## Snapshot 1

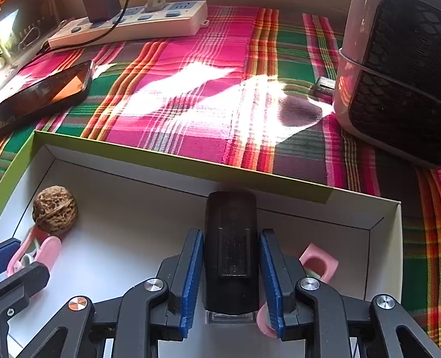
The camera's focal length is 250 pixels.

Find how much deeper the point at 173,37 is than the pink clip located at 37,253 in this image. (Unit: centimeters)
15.7
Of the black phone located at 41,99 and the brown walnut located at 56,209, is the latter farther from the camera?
Nope
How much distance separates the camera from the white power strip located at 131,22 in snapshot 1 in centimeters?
26.9
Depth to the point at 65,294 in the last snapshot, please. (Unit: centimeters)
12.1
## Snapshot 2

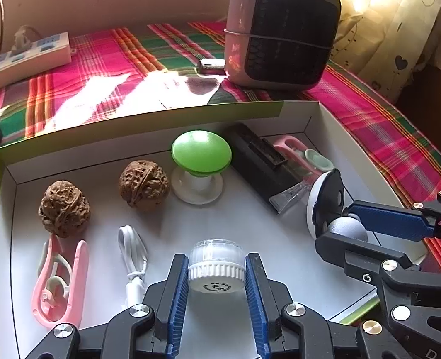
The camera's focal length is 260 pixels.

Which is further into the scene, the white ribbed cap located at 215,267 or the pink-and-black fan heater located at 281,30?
pink-and-black fan heater
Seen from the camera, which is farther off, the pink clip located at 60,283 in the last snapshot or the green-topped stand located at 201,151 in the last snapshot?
green-topped stand
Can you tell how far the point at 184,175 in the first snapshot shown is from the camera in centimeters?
13.7
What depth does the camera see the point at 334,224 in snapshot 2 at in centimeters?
13.1
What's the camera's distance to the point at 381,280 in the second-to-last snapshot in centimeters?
9.8
